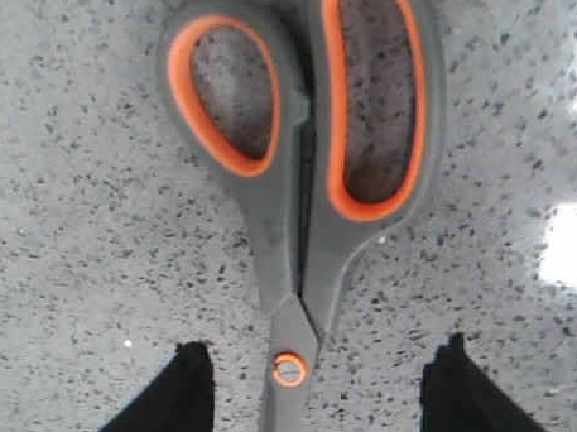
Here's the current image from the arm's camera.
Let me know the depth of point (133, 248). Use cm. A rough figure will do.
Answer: 20 centimeters
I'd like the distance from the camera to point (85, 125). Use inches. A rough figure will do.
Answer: 8 inches
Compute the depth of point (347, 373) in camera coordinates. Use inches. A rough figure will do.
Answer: 8 inches
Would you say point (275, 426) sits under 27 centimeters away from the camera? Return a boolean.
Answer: true
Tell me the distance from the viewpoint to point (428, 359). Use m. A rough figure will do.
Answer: 0.19 meters
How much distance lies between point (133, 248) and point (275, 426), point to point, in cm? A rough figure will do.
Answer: 7 centimeters
